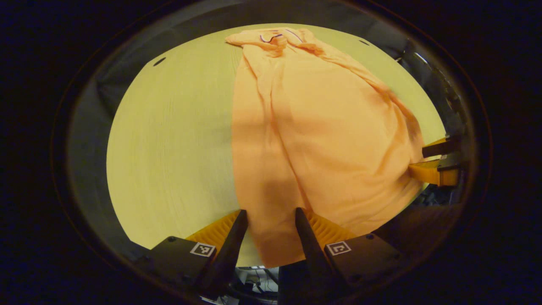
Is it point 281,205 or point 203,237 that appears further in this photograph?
point 281,205

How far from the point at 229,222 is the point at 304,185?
0.302ft

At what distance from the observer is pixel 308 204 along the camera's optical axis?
144 millimetres

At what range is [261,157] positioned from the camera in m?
0.155

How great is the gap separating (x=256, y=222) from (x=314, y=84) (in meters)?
0.234

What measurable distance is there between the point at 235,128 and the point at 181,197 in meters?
0.125

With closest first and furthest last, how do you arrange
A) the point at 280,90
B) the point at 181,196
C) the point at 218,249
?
the point at 218,249 → the point at 181,196 → the point at 280,90

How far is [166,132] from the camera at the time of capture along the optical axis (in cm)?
16.0

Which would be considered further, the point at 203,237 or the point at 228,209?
the point at 228,209

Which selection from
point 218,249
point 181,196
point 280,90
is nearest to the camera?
point 218,249

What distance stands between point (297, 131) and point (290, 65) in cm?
14.8

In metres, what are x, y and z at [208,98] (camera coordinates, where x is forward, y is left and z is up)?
(0.174, 0.096, 0.100)

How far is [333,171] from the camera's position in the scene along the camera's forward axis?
15.1 cm

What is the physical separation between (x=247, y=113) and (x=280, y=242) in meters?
0.190

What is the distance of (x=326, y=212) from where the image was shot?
0.141m

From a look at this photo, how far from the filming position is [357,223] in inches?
5.39

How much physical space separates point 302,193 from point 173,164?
0.173 metres

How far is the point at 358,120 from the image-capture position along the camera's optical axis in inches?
6.53

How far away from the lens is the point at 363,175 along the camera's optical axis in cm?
14.9

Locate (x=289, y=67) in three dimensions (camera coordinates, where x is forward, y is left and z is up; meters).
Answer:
(0.186, -0.032, 0.174)

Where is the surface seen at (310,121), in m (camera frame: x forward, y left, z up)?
(0.161, -0.050, 0.050)

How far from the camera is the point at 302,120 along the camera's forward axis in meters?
0.162
